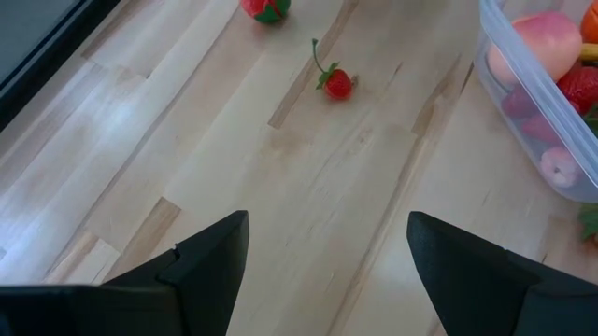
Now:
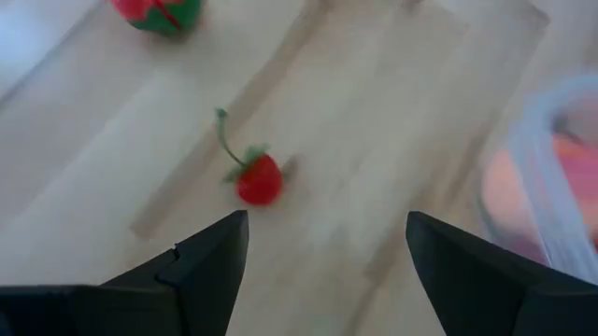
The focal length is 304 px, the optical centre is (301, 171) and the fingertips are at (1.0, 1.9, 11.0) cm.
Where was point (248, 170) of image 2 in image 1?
[331, 76]
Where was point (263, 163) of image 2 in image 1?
[338, 74]
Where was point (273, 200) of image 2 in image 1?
[347, 97]
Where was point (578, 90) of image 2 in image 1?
out of view
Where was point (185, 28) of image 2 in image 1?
[283, 16]
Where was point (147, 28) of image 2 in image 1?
[261, 20]
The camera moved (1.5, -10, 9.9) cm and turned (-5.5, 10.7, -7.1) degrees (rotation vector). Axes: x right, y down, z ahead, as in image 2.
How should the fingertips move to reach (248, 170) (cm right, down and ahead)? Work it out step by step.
Same point in image 1: (331, 76)
Lens distortion: small
Without the rotation = (331, 76) rotated by (5.5, -10.7, 7.1) degrees = (288, 44)
Disparity in y = 44 - 170 = -126 px
Pixels from centre = 44 - 171 = -127 px
Depth = (focal length * move down - pixels from centre * move ahead) / disparity = (304 * (-10) - (-127) * 9.9) / (-126) = (-3040 - (-1257.3)) / (-126) = -1782.7 / (-126) = 14.1 cm
Right of the camera = (x - centre x) * depth / focal length = (248 - 301) * 14.1 / 304 = -2.5 cm
Down from the camera = (y - centre y) * depth / focal length = (170 - 171) * 14.1 / 304 = 0.0 cm
From the fingertips = (right, down, depth) - fingertips = (-2.5, 0.0, 14.1) - (1.0, 1.9, 11.0) = (-3.5, -1.9, 3.1) cm
Between the fingers? no
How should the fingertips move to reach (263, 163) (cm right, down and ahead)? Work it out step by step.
Same point in image 1: (338, 74)
Lens distortion: small
Without the rotation = (338, 74) rotated by (5.5, -10.7, 7.1) degrees = (295, 44)
Disparity in y = 44 - 163 = -119 px
Pixels from centre = 44 - 171 = -127 px
Depth = (focal length * move down - pixels from centre * move ahead) / disparity = (304 * (-10) - (-127) * 9.9) / (-119) = (-3040 - (-1257.3)) / (-119) = -1782.7 / (-119) = 15.0 cm
Right of the camera = (x - centre x) * depth / focal length = (263 - 301) * 15.0 / 304 = -1.9 cm
Down from the camera = (y - centre y) * depth / focal length = (163 - 171) * 15.0 / 304 = -0.4 cm
From the fingertips = (right, down, depth) - fingertips = (-1.9, -0.4, 15.0) - (1.0, 1.9, 11.0) = (-2.9, -2.3, 4.0) cm
Between the fingers? no
